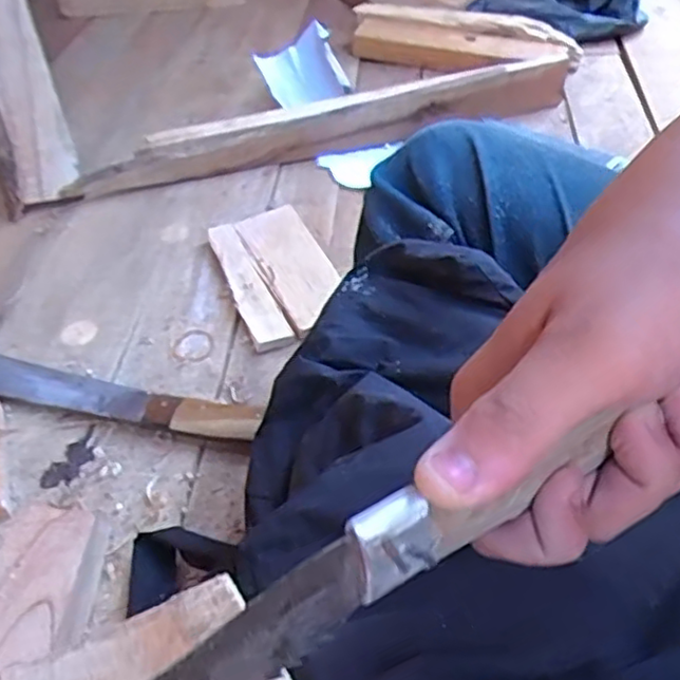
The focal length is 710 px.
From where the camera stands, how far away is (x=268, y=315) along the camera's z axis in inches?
24.76

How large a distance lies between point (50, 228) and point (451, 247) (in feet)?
1.802

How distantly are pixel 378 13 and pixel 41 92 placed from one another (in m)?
0.502

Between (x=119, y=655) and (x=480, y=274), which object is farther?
(x=480, y=274)

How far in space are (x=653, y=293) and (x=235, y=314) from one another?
1.665 feet

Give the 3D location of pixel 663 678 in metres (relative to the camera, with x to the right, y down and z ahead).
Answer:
(0.095, 0.099, 0.207)

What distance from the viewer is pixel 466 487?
157 mm

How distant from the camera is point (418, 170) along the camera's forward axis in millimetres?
438

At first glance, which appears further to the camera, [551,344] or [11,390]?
[11,390]

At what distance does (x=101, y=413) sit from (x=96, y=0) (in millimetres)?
997

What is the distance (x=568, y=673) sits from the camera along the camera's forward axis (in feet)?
0.677

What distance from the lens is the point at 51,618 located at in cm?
41.7

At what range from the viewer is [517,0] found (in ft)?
3.442

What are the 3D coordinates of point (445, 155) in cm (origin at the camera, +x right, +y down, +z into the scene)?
(6.5, -11.3, 43.4)

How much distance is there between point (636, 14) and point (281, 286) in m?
0.723

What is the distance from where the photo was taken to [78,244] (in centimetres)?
74.3

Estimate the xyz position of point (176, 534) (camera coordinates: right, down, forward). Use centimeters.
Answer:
(-10.6, 12.7, 45.9)

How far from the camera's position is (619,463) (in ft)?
0.631

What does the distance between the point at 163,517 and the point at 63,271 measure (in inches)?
12.73

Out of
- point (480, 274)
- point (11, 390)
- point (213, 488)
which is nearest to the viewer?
point (480, 274)

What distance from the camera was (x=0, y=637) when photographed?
1.346ft

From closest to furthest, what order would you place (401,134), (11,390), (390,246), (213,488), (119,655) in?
(119,655) → (390,246) → (213,488) → (11,390) → (401,134)

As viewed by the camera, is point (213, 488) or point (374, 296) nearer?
point (374, 296)
